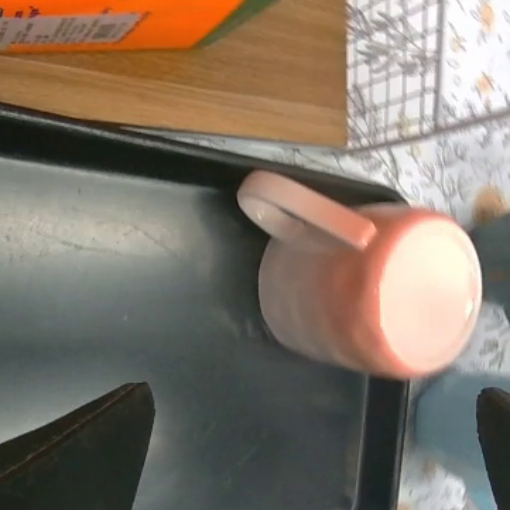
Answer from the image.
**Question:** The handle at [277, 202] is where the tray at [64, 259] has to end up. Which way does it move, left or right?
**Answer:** right

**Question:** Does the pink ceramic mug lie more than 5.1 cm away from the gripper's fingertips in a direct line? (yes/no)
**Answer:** Yes.

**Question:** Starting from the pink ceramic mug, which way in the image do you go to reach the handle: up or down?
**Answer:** up

